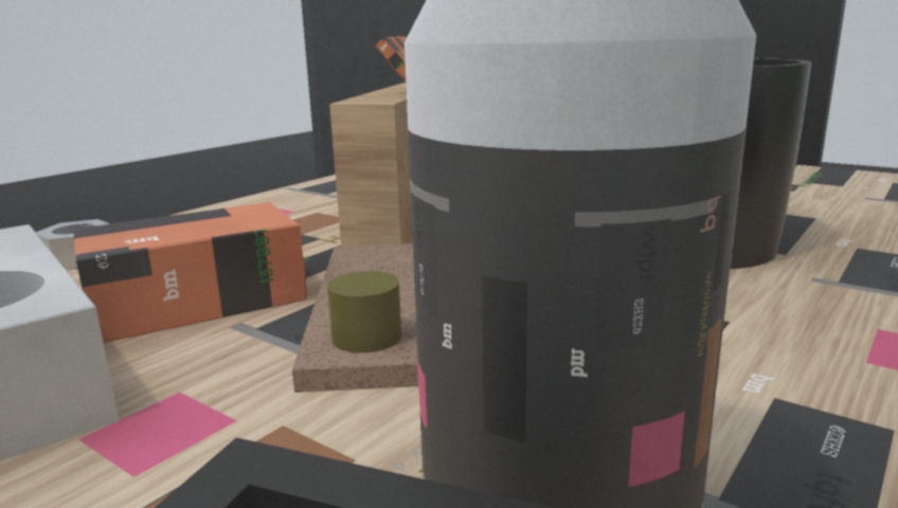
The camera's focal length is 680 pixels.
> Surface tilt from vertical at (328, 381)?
0 degrees
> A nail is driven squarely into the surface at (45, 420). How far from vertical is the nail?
90 degrees
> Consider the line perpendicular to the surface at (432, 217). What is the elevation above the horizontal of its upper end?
0 degrees
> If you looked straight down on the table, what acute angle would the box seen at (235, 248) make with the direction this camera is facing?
62 degrees
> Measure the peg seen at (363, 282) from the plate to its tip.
2 centimeters
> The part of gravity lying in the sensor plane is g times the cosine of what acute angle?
18 degrees
